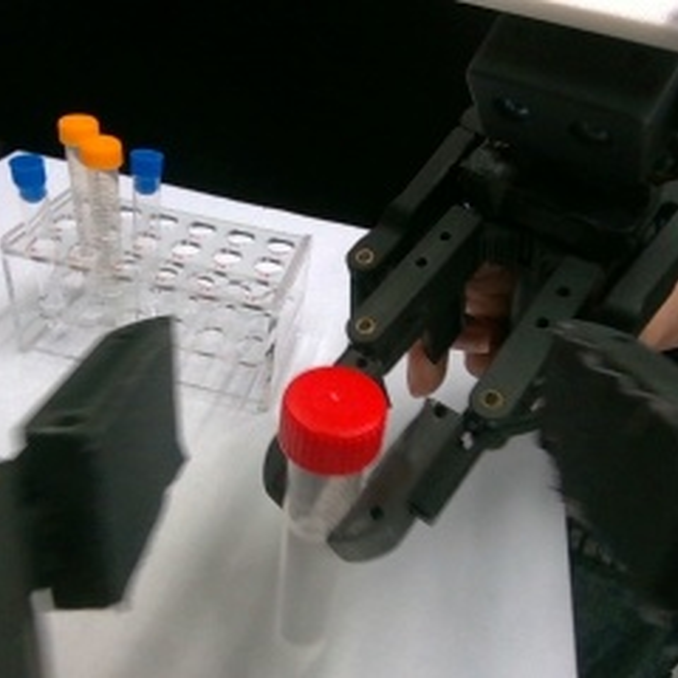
How wide is the red cap at <337, 402>, so I know how far to open the claw? (Unit: millimetres)

20

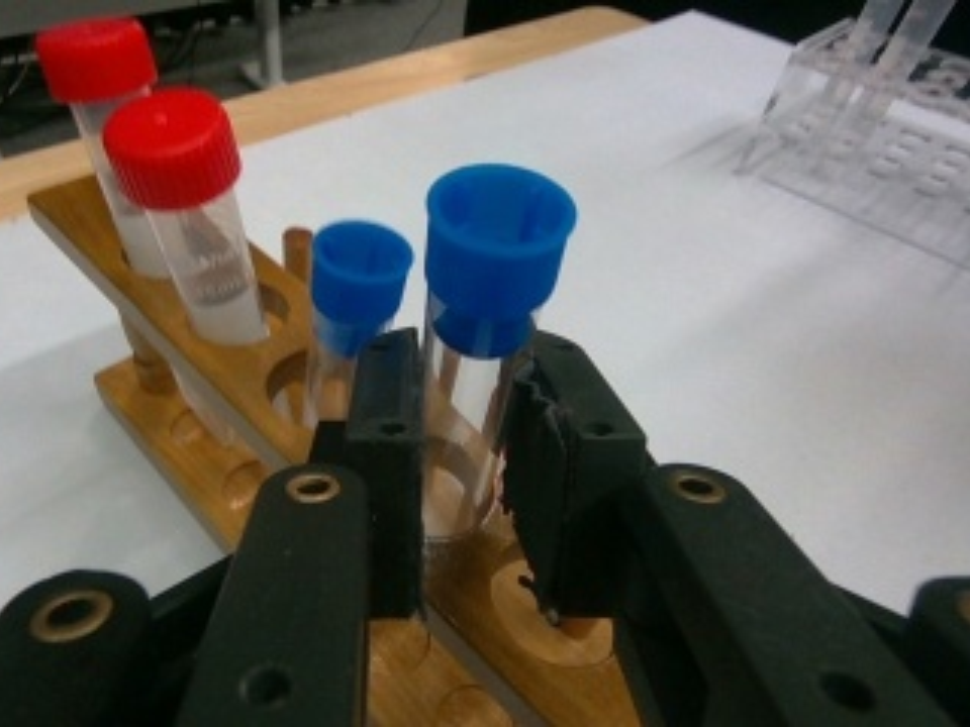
How wide is the cap at <168, 131>, so I know how far to open the claw? (Unit: millimetres)

19

